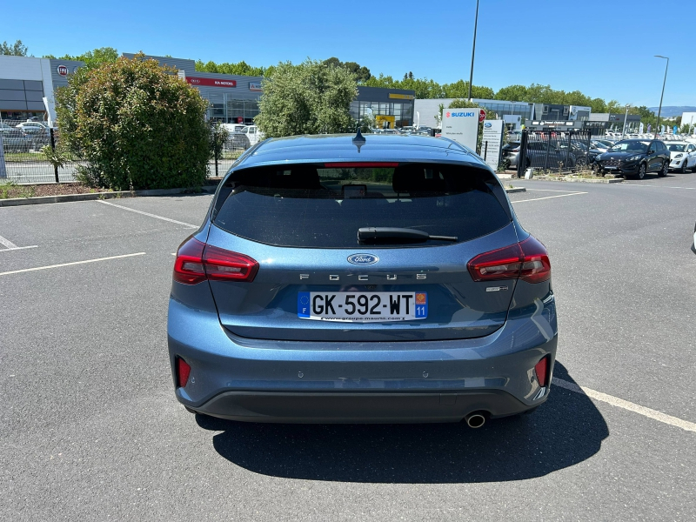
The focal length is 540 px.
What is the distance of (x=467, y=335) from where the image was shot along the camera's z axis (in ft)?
8.46

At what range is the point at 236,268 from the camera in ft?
8.48

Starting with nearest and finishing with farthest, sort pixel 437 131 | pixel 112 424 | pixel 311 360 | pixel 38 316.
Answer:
pixel 311 360 → pixel 112 424 → pixel 38 316 → pixel 437 131

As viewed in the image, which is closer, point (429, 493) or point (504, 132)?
point (429, 493)

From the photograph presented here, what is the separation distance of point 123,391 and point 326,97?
2030cm

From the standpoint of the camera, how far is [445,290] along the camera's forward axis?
8.38 feet

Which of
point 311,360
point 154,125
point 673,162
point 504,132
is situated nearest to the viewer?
point 311,360

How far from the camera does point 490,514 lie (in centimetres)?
250

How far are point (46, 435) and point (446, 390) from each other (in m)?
2.29

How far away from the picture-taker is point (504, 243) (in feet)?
8.71

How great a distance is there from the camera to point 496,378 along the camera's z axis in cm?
258

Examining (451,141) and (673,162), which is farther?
(673,162)

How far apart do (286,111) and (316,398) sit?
2103 centimetres

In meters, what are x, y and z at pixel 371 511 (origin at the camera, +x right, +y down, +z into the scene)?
(0.11, 1.17, 2.52)

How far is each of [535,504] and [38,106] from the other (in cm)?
6677

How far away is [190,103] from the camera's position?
1448cm

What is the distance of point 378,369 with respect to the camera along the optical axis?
249 centimetres

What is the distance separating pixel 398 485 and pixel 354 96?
73.4 feet

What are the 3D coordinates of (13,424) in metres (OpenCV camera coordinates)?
(-1.97, 0.97, 3.21)

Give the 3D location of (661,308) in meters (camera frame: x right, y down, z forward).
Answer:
(3.30, 0.50, 5.71)

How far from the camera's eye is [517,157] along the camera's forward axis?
25.8 metres

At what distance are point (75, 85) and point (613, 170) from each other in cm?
2192

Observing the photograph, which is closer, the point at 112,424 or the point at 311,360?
the point at 311,360
